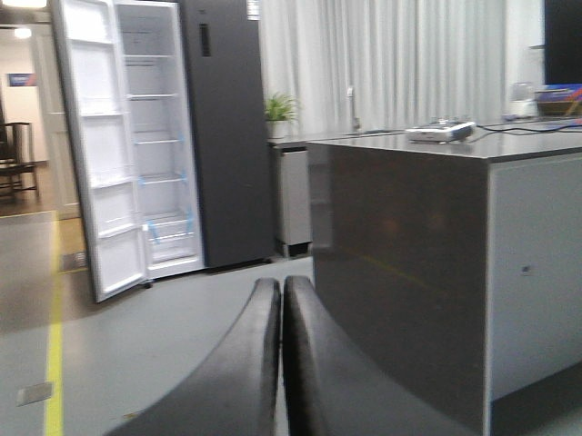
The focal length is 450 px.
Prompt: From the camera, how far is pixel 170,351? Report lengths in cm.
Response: 203 cm from the camera.

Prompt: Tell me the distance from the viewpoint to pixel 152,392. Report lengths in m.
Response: Approximately 1.75 m.

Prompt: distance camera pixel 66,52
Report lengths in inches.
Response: Depth: 88 in.

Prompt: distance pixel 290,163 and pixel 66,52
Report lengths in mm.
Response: About 1500 mm, straight-line.

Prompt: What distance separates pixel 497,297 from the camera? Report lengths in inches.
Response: I'd estimate 49 in.

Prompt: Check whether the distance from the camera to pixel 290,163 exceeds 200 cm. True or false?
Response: true

